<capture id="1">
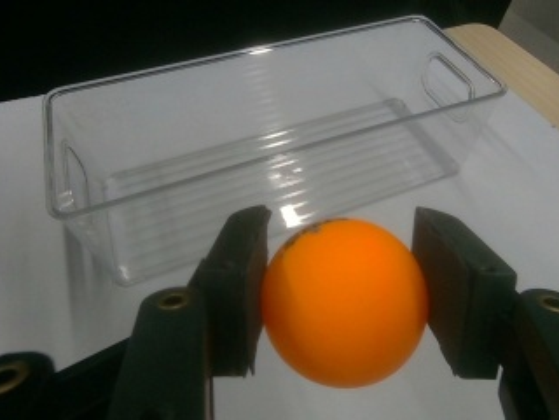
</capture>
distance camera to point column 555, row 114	34 centimetres
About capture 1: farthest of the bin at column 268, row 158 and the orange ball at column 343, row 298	The bin
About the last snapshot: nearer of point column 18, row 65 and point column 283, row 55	Point column 283, row 55
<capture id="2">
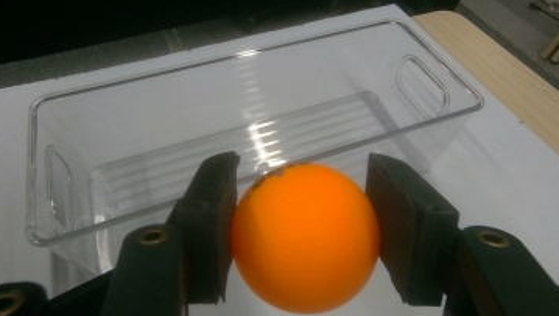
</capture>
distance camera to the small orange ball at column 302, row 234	6 centimetres
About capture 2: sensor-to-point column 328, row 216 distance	7 centimetres
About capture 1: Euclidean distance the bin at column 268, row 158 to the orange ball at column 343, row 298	13 centimetres
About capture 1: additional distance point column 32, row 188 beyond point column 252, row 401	9 centimetres
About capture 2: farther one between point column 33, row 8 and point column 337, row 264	Point column 33, row 8
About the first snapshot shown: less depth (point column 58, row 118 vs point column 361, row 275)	Point column 361, row 275
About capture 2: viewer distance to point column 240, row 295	21 centimetres
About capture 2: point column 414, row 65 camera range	26 centimetres
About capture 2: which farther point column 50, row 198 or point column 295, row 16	Point column 295, row 16
